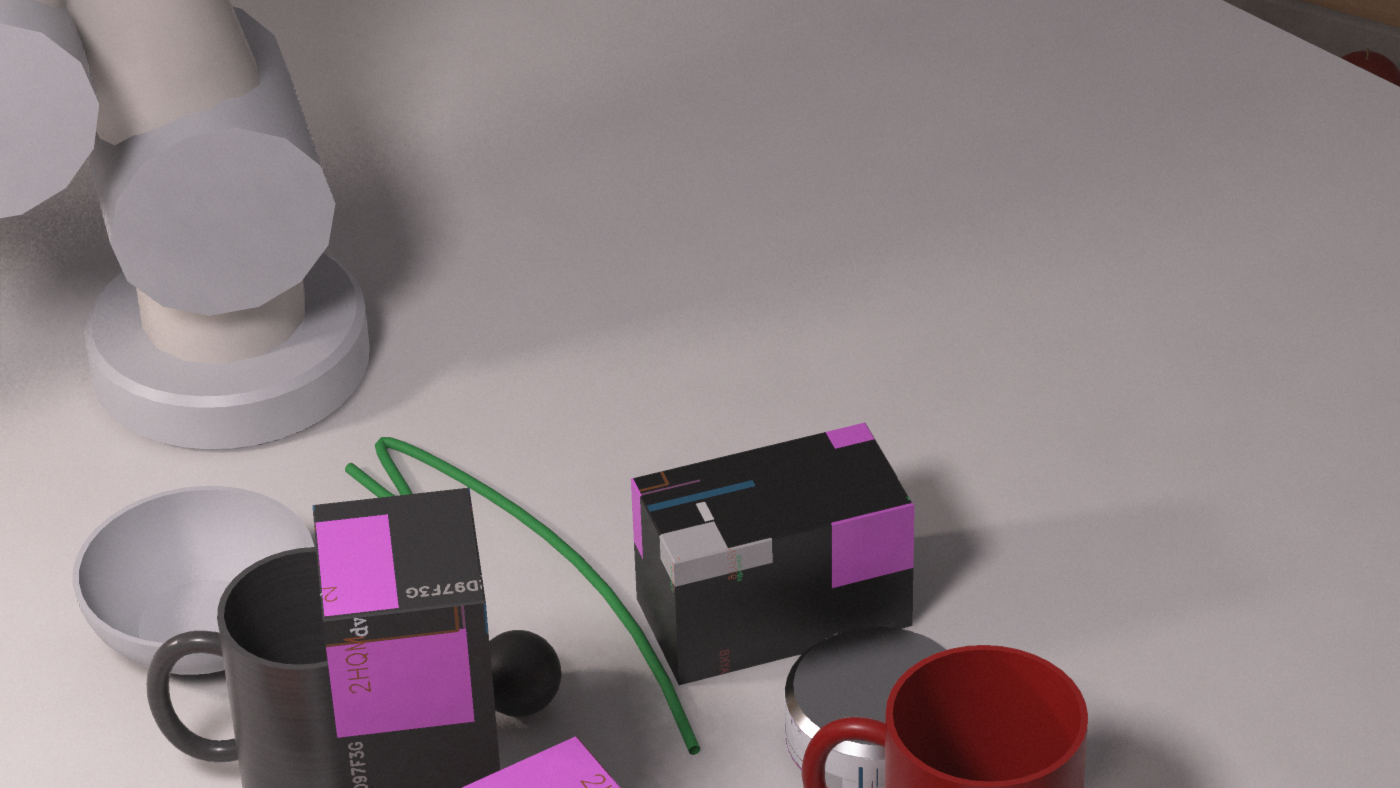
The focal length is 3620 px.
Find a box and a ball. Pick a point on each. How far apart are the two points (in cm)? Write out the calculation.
Box: at (772, 551), depth ≈ 164.6 cm
Ball: at (523, 672), depth ≈ 164.0 cm
Offset across the image ≈ 12.6 cm
Depth offset = 164.6 - 164.0 = 0.6 cm
Straight-line distance = √(offset across the image² + depth offset²) = √(12.6² + 0.6²) = 12.6 cm
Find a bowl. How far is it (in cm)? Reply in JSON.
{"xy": [176, 566], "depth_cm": 173.8}
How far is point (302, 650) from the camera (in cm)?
162.5
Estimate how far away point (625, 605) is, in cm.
172.3
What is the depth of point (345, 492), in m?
1.792
